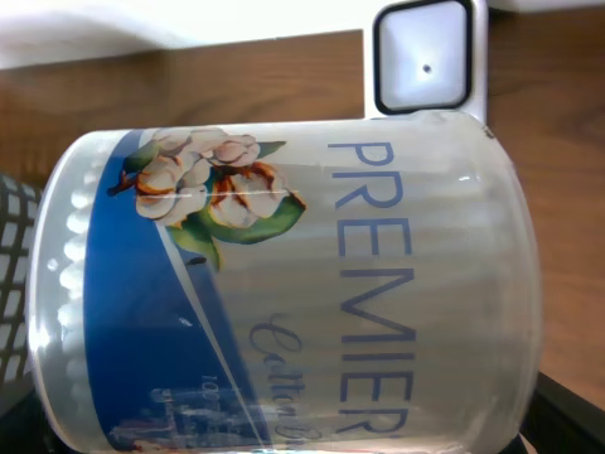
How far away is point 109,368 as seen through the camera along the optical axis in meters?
0.060

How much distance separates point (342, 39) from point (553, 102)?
207mm

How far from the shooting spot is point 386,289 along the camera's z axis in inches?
2.44

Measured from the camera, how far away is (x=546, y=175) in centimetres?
34.1

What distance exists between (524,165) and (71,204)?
1.186ft

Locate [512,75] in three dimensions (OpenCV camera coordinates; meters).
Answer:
(0.181, -0.131, 0.364)

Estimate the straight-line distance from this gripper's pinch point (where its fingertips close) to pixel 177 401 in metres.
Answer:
0.036

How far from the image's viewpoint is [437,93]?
31.6cm

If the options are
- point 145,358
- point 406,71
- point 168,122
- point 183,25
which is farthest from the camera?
point 168,122

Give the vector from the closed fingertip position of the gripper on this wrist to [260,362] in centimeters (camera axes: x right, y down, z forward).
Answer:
(0.1, -1.4, -3.3)

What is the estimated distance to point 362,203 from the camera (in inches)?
2.57

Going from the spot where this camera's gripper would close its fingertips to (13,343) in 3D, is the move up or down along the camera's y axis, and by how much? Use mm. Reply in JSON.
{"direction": "down", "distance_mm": 91}

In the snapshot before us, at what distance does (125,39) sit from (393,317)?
580 millimetres

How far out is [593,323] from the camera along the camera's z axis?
1.027 feet

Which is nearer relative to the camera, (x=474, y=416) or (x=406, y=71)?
(x=474, y=416)

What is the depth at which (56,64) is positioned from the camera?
2.008ft

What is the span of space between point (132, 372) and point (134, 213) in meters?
0.025

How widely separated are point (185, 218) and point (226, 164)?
0.039ft

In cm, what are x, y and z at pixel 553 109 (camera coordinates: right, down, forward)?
(20.6, -9.7, 34.8)

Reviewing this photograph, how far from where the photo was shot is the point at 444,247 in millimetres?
63

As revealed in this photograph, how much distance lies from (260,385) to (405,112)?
11.91 inches

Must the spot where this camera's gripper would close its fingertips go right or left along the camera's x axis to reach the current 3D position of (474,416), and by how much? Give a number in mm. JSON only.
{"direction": "right", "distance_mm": 34}

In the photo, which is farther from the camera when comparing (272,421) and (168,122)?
(168,122)

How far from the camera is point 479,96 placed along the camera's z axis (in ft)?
1.008

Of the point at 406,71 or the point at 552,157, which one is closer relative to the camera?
the point at 406,71

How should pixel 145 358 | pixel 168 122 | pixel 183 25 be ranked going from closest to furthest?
pixel 145 358, pixel 183 25, pixel 168 122

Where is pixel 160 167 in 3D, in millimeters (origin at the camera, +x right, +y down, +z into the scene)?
(-24, -10, 68)
